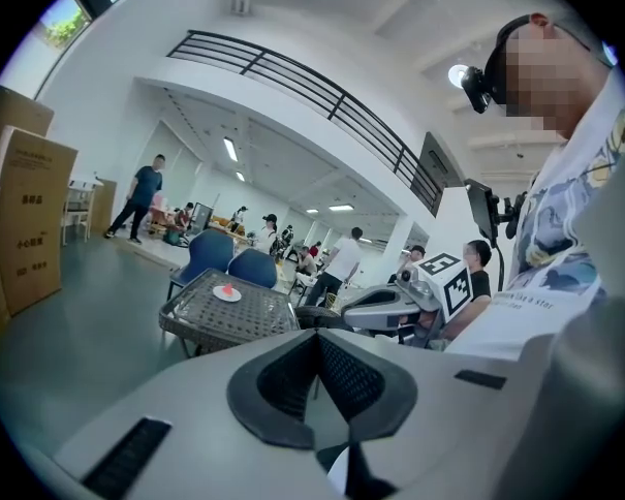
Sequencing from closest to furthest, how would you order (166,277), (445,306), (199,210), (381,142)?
1. (445,306)
2. (166,277)
3. (381,142)
4. (199,210)

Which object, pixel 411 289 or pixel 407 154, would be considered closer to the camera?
pixel 411 289

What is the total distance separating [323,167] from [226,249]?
8.231 ft

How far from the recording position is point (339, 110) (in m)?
2.050

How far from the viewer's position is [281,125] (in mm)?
1752

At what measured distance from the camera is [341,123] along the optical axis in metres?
2.129

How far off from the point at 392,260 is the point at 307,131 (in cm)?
265.9

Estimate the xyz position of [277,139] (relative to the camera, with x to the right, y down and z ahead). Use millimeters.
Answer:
(-648, -2052, 2527)

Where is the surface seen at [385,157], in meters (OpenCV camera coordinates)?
(1.351, -1.716, 2.496)

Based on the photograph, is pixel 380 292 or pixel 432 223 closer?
pixel 380 292

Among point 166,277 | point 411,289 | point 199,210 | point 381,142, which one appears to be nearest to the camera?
point 411,289

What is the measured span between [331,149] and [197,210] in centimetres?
459.2

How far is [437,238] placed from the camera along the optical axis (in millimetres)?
2950

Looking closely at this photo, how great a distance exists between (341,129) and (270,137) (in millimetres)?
1381

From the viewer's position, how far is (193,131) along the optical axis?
3.074m

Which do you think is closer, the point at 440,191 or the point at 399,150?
the point at 399,150

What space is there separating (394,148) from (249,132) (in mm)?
2823

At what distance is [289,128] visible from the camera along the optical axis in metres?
1.777

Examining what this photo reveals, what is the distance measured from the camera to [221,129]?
2668 mm

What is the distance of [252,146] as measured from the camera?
120.07 inches

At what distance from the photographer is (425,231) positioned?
10.078 feet

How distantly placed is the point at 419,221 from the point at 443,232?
0.648 m

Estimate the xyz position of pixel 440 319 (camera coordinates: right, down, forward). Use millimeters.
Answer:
(180, 97, 171)
